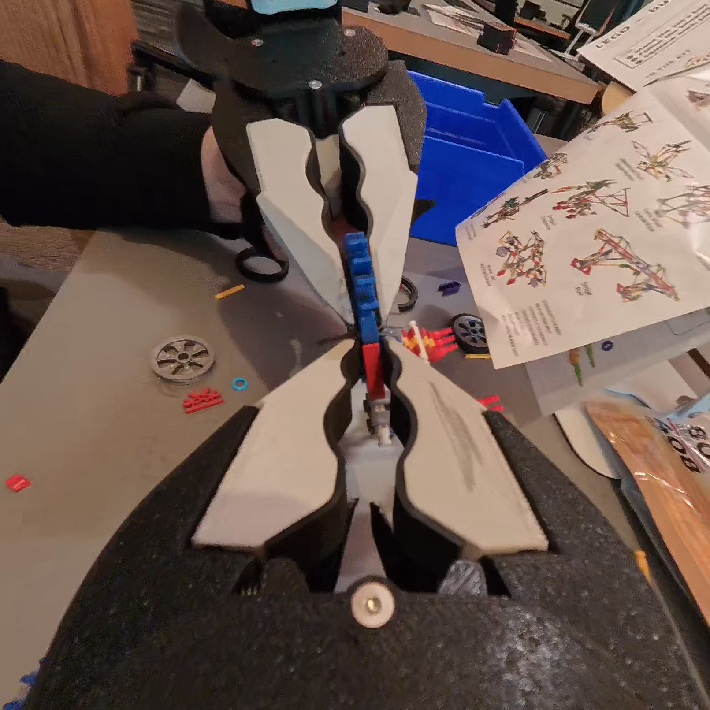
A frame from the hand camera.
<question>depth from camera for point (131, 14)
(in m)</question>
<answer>I'd estimate 0.665 m.</answer>
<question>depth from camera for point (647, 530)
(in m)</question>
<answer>I'd estimate 0.211 m.</answer>
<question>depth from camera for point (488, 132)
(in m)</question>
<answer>I'd estimate 0.492 m.</answer>
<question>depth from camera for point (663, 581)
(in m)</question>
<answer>I'd estimate 0.200 m.</answer>
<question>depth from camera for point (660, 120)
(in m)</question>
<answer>I'd estimate 0.219 m.</answer>
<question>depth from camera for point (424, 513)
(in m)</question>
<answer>I'd estimate 0.066 m.</answer>
